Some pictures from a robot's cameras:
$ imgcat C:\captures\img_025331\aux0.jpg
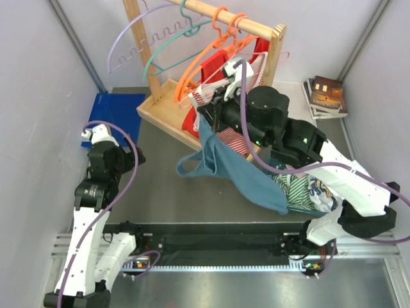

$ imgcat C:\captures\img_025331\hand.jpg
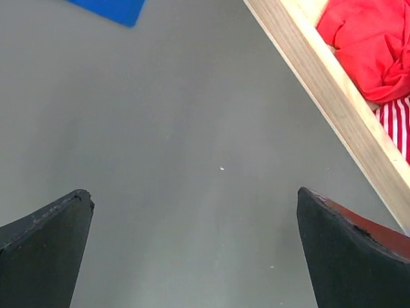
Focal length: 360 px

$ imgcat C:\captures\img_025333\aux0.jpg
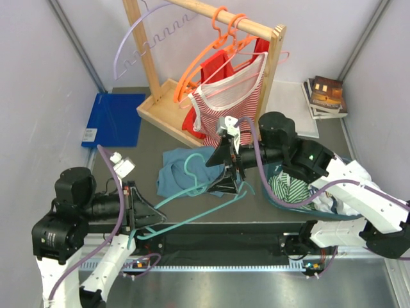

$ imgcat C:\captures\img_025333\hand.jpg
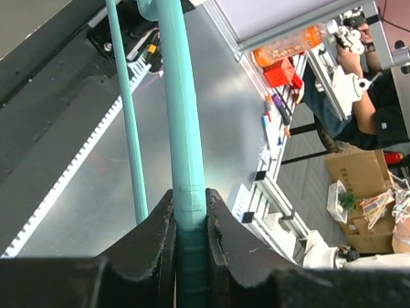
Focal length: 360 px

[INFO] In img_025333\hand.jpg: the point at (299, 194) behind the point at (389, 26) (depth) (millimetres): 2059
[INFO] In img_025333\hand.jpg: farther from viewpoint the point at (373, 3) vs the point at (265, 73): point at (265, 73)
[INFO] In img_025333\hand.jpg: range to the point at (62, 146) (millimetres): 486
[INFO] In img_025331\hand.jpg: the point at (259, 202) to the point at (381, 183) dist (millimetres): 151
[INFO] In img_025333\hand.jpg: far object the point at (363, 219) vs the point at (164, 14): point at (363, 219)
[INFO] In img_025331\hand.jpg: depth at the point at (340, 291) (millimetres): 106
